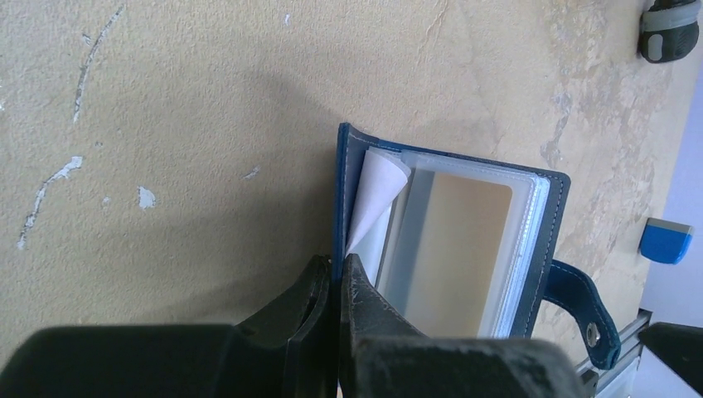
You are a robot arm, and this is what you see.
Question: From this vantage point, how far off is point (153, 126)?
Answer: 0.114 meters.

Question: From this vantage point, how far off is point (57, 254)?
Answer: 0.106 meters.

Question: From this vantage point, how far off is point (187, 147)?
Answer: 0.121 meters.

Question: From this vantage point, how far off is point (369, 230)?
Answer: 0.150 meters.

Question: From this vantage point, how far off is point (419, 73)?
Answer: 0.176 meters.

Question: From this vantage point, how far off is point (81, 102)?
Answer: 0.102 meters.

